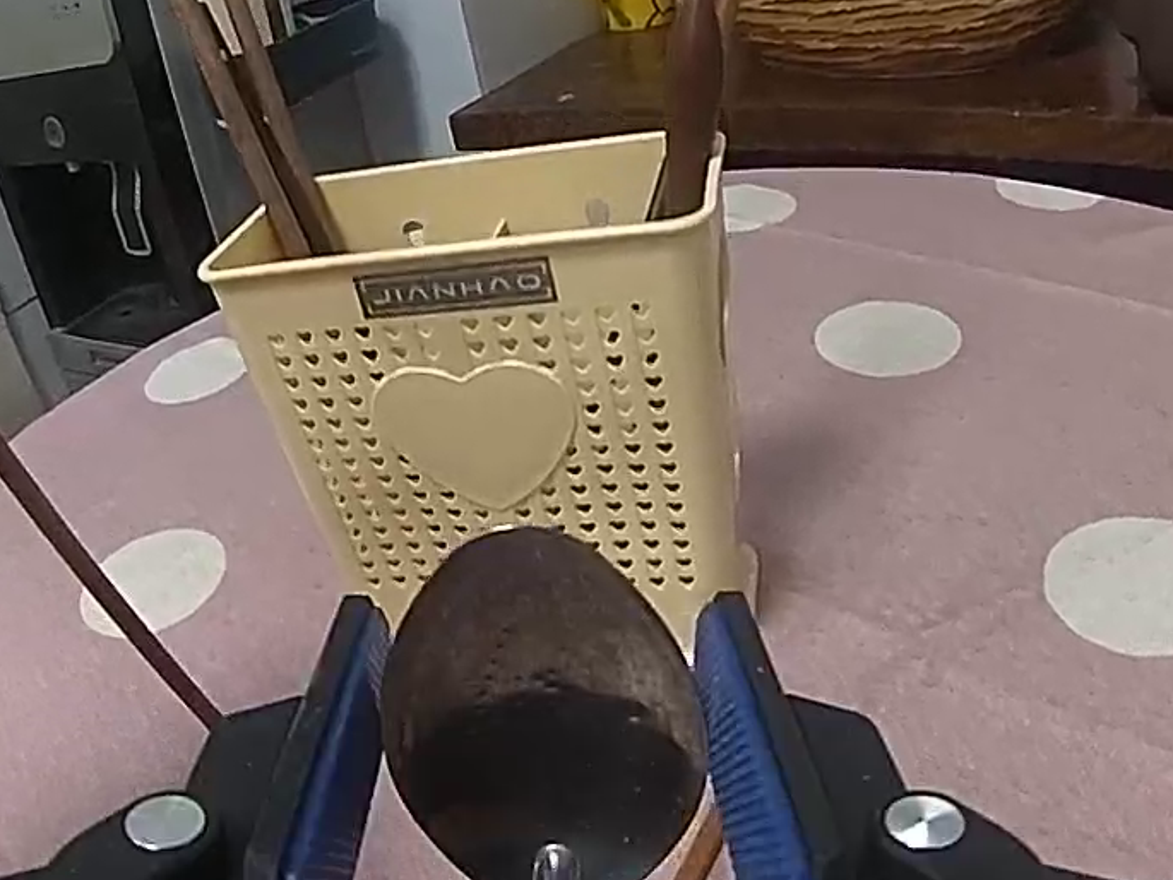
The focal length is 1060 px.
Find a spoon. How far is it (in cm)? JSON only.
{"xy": [547, 723], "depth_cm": 10.8}
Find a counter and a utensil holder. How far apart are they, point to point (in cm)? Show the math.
Counter: pixel (975, 107), depth ~ 72.4 cm
Utensil holder: pixel (487, 380), depth ~ 27.9 cm
Gap in the image plane ~ 38.9 cm
Depth gap = 72.4 - 27.9 = 44.5 cm
Straight-line distance = sqrt(gap in the image plane**2 + depth gap**2) = sqrt(38.9**2 + 44.5**2) = 59.1 cm
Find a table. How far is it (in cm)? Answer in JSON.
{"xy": [1146, 791], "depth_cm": 23.9}
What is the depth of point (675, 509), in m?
0.296
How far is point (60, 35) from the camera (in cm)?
85.8
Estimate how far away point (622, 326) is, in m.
0.263
